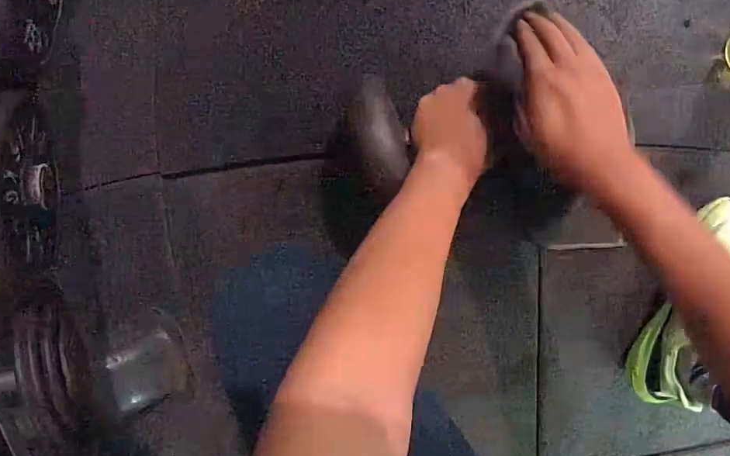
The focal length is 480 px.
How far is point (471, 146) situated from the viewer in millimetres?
439

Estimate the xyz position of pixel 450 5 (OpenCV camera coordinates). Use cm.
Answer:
(8.3, -26.6, 52.1)

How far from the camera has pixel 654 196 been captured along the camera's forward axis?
30.5 cm

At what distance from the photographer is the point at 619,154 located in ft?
1.066

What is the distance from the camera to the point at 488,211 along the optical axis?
1.923ft

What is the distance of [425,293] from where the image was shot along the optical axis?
331 millimetres

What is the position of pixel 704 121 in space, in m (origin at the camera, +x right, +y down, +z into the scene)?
(0.421, -0.156, 0.496)

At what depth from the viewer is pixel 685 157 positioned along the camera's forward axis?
0.514 meters

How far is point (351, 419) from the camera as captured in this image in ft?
0.766

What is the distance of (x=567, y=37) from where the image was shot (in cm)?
36.3

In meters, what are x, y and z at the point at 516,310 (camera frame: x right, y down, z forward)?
(0.196, 0.107, 0.594)

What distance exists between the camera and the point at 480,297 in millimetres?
597
